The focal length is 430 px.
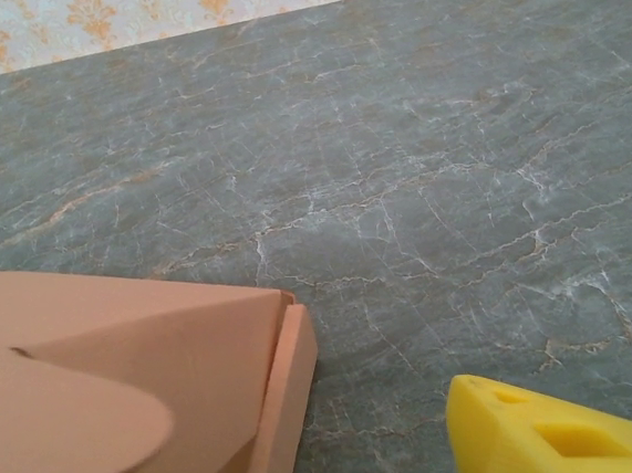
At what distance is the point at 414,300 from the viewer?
0.19 m

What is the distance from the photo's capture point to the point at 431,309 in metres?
0.19

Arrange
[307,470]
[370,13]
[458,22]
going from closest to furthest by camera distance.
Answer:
[307,470], [458,22], [370,13]

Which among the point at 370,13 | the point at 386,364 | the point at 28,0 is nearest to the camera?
the point at 386,364

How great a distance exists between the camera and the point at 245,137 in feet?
1.01

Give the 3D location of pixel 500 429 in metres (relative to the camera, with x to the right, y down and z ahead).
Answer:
(0.030, 0.032, 0.071)

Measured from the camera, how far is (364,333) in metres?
0.19

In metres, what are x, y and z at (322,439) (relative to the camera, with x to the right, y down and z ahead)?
(0.002, 0.076, 0.162)

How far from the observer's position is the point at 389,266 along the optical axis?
208mm

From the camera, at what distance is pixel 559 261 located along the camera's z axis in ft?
0.63

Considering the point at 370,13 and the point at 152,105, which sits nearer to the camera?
the point at 152,105

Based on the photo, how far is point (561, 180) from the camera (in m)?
0.22

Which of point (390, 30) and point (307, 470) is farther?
point (390, 30)

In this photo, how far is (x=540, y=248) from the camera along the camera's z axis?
19.8cm

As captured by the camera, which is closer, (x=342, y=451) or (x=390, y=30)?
(x=342, y=451)

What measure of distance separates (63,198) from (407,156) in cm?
24.1

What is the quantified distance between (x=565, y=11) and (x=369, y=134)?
0.656 ft

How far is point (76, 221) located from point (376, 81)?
0.767ft

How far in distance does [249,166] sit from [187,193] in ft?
0.14

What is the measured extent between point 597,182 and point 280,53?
281mm

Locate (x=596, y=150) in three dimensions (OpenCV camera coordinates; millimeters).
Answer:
(149, -46, 231)

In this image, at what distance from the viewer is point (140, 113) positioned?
14.57 inches

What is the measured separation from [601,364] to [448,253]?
0.07m
